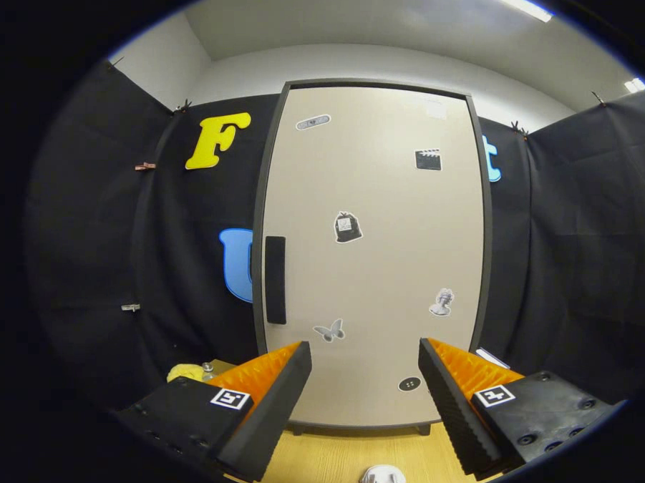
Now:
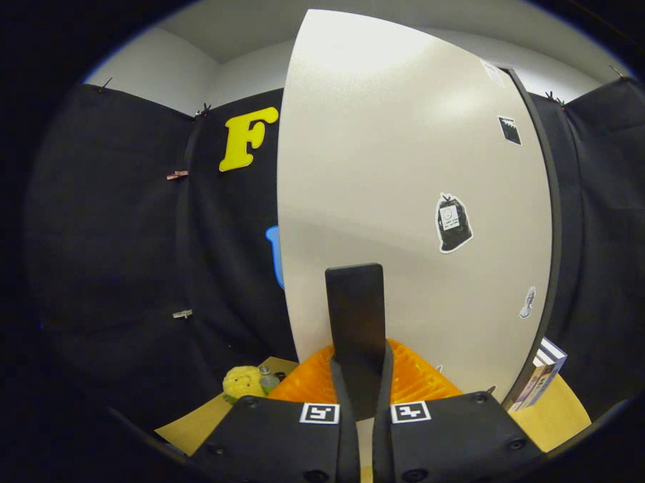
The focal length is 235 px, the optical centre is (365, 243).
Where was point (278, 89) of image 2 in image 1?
[256, 97]
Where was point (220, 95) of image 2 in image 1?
[202, 93]
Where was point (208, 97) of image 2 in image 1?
[191, 94]
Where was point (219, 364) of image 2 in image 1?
[163, 361]
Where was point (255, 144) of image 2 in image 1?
[224, 146]
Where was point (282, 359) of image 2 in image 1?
[223, 361]
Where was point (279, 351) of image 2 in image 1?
[220, 353]
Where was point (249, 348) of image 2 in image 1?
[192, 348]
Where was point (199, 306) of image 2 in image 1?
[147, 301]
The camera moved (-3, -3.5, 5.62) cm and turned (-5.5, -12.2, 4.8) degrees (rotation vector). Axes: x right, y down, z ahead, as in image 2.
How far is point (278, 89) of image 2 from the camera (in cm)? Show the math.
Match in image 1: (256, 97)
Lens distortion: too large to triangulate
Depth ≈ 71.9 cm
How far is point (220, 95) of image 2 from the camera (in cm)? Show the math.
Match in image 1: (202, 93)
Lens distortion: too large to triangulate
Depth ≈ 77.3 cm
